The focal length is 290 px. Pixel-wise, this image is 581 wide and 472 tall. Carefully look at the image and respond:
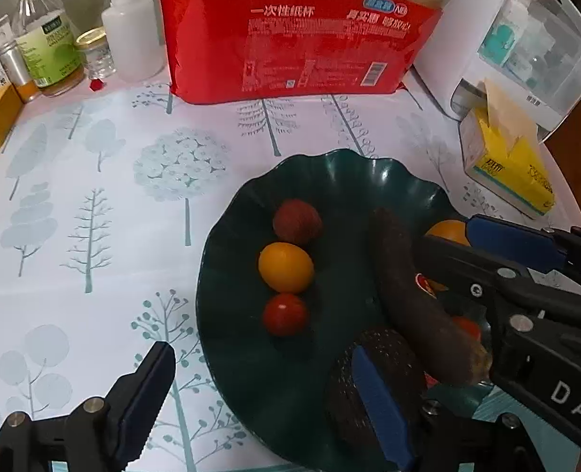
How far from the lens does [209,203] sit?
0.23 metres

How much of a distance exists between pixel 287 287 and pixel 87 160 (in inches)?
9.01

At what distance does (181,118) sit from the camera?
269 millimetres

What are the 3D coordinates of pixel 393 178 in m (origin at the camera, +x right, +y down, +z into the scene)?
(0.090, -0.051, 0.244)

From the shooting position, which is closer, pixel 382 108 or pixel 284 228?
pixel 284 228

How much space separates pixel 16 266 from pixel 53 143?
148mm

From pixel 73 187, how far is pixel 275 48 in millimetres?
225

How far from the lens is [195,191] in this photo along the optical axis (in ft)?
0.76

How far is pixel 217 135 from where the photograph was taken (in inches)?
10.35

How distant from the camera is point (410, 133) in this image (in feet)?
1.03

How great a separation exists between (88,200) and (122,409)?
0.697ft

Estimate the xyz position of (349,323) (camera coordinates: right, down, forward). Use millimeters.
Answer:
(42, 59, 195)

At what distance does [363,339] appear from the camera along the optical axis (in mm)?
154

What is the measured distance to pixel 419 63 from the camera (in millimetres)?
364

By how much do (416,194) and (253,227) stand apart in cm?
14.7

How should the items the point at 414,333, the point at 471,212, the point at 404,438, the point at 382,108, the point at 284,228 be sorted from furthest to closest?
the point at 382,108 → the point at 471,212 → the point at 284,228 → the point at 414,333 → the point at 404,438

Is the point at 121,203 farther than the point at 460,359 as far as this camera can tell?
Yes

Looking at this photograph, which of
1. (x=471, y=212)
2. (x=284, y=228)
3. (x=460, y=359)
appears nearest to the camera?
(x=460, y=359)

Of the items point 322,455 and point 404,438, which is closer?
point 404,438

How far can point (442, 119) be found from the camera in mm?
350

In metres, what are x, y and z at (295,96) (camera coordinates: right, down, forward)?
(0.009, -0.160, 0.310)

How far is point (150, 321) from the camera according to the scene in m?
0.18

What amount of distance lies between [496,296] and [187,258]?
0.624 feet
